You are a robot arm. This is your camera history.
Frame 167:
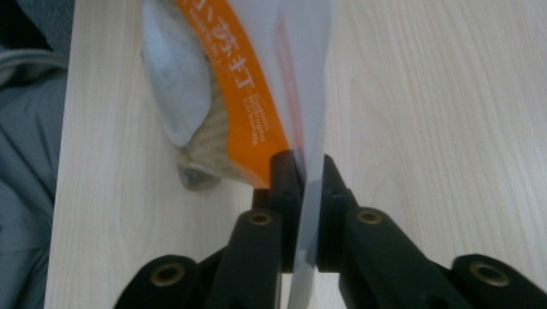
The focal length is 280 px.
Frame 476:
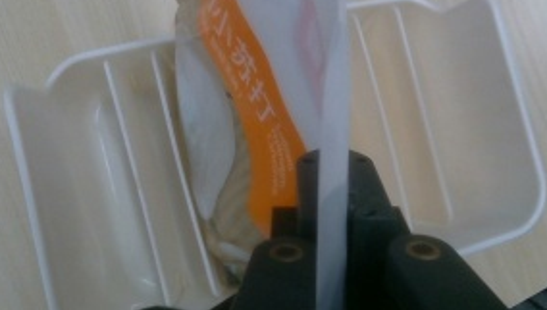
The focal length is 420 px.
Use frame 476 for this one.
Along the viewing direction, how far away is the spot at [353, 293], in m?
0.079 m
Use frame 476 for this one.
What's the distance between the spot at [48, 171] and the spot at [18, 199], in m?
0.084 m
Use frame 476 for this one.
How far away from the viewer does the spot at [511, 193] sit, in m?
0.216 m
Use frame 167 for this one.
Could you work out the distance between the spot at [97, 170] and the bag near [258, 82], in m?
0.183 m
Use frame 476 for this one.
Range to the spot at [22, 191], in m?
0.252 m
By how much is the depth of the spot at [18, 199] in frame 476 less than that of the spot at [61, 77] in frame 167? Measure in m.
0.070 m
